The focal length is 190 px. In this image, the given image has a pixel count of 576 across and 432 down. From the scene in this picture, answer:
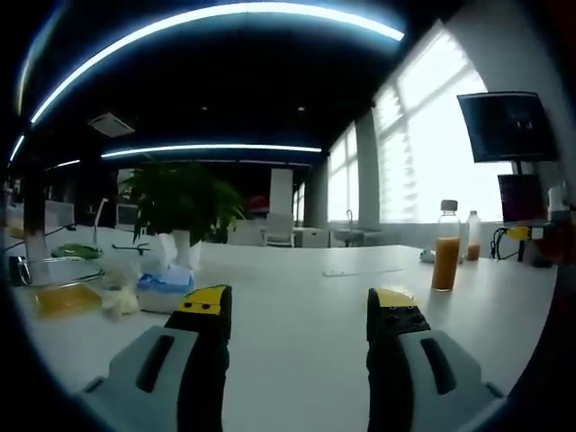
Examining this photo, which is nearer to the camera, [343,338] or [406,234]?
[343,338]

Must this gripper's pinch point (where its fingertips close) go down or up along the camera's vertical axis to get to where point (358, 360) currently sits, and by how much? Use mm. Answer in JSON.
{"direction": "down", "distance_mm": 133}

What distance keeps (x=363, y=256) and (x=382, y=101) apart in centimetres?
226.8

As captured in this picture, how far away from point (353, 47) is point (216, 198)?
2.293 meters

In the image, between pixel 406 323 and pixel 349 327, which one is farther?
pixel 349 327

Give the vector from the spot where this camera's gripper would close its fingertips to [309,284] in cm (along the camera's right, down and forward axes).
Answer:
(4.2, 15.6, 34.4)

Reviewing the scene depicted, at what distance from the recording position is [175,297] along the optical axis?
23.5 cm

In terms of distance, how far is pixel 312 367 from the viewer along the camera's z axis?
0.155 metres

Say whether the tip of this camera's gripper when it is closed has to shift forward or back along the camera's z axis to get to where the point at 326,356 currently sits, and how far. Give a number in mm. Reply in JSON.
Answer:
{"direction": "forward", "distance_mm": 52}

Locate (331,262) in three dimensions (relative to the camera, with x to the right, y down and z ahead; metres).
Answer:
(0.154, 0.231, 0.750)

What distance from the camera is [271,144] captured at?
4.024 m

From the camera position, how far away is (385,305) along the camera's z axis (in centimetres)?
8.1

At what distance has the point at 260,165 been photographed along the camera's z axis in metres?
5.435

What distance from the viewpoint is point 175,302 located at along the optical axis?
0.233 m

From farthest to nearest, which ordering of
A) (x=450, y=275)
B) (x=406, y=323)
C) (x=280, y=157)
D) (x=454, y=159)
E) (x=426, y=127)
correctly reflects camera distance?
(x=280, y=157)
(x=426, y=127)
(x=454, y=159)
(x=450, y=275)
(x=406, y=323)

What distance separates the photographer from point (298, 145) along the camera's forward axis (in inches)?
162.41

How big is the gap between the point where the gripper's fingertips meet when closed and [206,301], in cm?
6.0

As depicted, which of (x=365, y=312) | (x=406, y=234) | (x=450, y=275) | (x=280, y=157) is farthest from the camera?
(x=280, y=157)

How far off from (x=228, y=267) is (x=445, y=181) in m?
1.648

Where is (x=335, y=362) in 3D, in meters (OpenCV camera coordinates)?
(0.048, 0.183, 0.163)

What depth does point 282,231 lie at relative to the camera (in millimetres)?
3043

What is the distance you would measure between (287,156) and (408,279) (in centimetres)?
480.1

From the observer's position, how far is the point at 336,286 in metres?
0.454

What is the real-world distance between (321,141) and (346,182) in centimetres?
123.1

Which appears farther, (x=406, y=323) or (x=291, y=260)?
(x=291, y=260)

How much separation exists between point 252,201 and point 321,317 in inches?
202.80

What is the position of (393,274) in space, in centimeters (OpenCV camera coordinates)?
(32.4, 22.1, 53.1)
